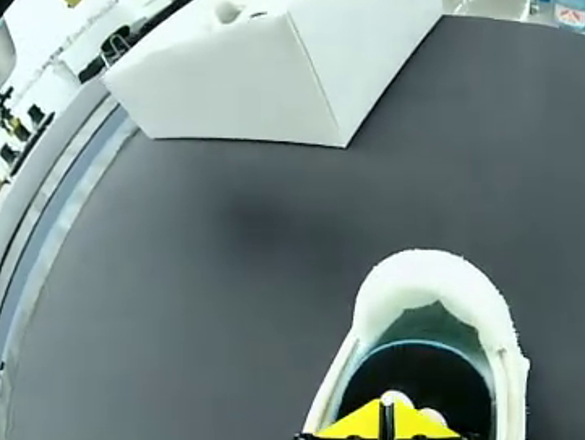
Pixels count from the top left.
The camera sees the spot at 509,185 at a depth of 0.210 m.
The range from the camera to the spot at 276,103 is 0.290 m.
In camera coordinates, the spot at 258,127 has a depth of 0.340 m.
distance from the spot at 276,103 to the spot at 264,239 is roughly 0.118 m
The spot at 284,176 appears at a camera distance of 0.313 m.
